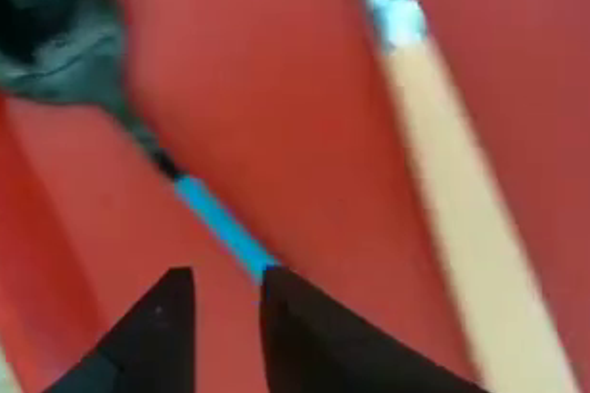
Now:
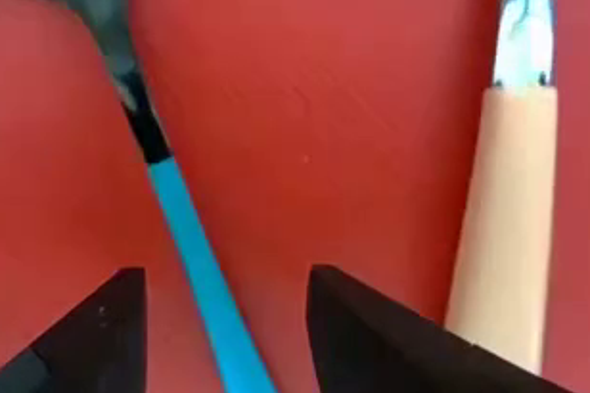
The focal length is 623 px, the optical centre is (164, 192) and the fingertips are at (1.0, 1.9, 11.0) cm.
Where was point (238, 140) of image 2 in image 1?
[235, 155]
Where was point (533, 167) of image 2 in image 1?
[440, 96]
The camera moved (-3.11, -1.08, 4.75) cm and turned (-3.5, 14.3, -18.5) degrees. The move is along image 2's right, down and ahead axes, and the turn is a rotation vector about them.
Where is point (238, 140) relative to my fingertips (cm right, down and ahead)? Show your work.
Match in image 1: (235, 155)
Lens distortion: small
Corrected for the turn = (235, 155) rotated by (3.5, -14.3, 18.5) degrees = (96, 117)
Disparity in x = 96 - 238 = -142 px
Pixels from centre = 96 - 164 = -68 px
Depth = (focal length × move right - pixels from centre × move ahead) / disparity = (623 × (-3.11) - (-68) × 4.75) / (-142) = (-1937.53 - (-323)) / (-142) = -1614.53 / (-142) = 11.4 cm
Right of the camera = (x - centre x) × depth / focal length = (238 - 164) × 11.4 / 623 = 1.4 cm
Down from the camera = (y - centre y) × depth / focal length = (140 - 192) × 11.4 / 623 = -1.0 cm
From the fingertips = (right, down, depth) - fingertips = (1.4, -1.0, 11.4) - (1.0, 1.9, 11.0) = (0.4, -2.9, 0.4) cm
Between the fingers? no
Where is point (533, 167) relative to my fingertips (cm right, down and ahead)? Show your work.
Match in image 1: (440, 96)
Lens distortion: small
Corrected for the turn = (440, 96) rotated by (3.5, -14.3, 18.5) degrees = (293, 129)
Disparity in x = 293 - 533 = -240 px
Pixels from centre = 293 - 164 = 129 px
Depth = (focal length × move right - pixels from centre × move ahead) / disparity = (623 × (-3.11) - 129 × 4.75) / (-240) = (-1937.53 - 612.75) / (-240) = -2550.28 / (-240) = 10.6 cm
Right of the camera = (x - centre x) × depth / focal length = (533 - 164) × 10.6 / 623 = 6.3 cm
Down from the camera = (y - centre y) × depth / focal length = (167 - 192) × 10.6 / 623 = -0.4 cm
From the fingertips = (right, down, depth) - fingertips = (6.3, -0.4, 10.6) - (1.0, 1.9, 11.0) = (5.3, -2.3, -0.4) cm
Between the fingers? no
